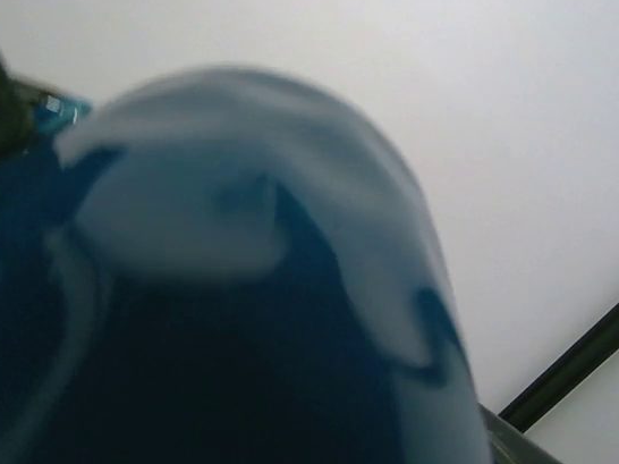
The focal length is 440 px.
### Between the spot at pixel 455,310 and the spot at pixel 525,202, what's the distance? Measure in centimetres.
Just about 16.9 centimetres.

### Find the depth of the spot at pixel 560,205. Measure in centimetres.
57.4 centimetres.

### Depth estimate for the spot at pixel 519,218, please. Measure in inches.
Somewhere near 22.7 inches.

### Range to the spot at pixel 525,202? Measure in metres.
It's about 0.570 metres away.

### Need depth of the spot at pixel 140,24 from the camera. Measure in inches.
19.2 inches from the camera.

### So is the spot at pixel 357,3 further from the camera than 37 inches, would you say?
No.

